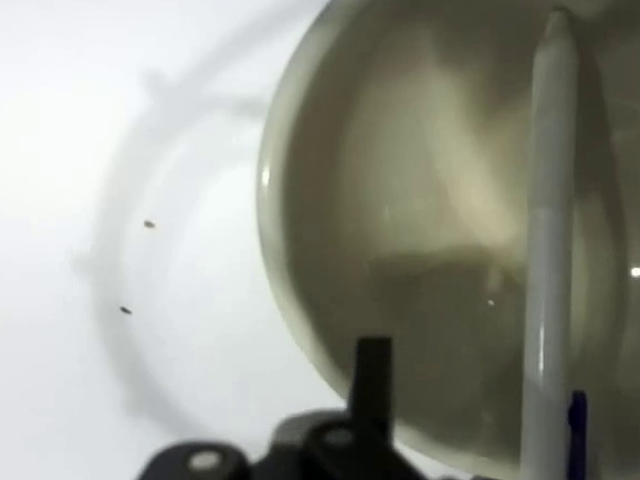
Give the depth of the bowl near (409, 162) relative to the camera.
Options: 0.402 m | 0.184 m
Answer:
0.184 m
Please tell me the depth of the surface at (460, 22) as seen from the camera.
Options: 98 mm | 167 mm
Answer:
167 mm
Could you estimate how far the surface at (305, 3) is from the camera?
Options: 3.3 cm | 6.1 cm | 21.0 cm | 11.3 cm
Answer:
21.0 cm
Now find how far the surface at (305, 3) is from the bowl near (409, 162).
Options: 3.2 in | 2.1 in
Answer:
2.1 in
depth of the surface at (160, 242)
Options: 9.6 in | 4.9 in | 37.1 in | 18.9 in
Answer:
9.6 in
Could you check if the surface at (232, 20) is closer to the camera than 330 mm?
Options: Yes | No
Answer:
Yes
